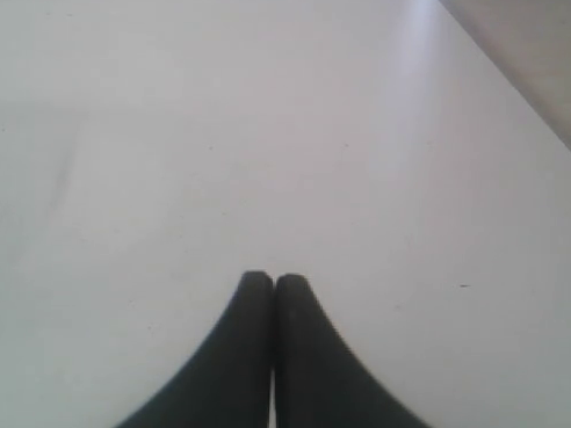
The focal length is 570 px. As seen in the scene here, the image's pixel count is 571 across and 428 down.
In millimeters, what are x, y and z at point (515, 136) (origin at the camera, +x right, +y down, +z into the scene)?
(171, -58, 428)

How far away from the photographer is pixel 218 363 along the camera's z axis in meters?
0.08

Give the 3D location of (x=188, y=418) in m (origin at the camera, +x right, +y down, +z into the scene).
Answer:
(-0.012, 0.024, 0.071)

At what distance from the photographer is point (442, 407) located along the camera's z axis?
26.8 cm

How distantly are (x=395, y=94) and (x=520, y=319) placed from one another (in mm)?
232

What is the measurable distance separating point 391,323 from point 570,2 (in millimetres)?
534

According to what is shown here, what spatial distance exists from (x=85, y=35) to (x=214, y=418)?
0.57 metres

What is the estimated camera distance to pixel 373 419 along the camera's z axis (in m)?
0.07

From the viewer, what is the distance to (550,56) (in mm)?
552

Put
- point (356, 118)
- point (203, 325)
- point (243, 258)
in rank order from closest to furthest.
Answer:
point (203, 325)
point (243, 258)
point (356, 118)

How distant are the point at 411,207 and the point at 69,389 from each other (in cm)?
22.2

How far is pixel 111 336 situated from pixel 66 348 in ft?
0.07

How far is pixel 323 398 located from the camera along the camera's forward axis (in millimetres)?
72

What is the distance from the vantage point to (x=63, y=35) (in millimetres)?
566

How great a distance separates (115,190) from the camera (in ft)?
1.26

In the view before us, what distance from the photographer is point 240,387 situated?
7.7 cm

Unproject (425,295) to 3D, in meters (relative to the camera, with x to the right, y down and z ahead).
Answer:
(0.075, 0.043, 0.315)

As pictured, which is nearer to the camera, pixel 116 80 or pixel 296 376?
pixel 296 376

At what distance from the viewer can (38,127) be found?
0.44m

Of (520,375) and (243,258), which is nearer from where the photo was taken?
(520,375)

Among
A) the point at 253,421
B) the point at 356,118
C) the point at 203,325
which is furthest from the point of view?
the point at 356,118

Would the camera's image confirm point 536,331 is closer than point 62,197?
Yes

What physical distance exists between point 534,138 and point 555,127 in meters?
0.05
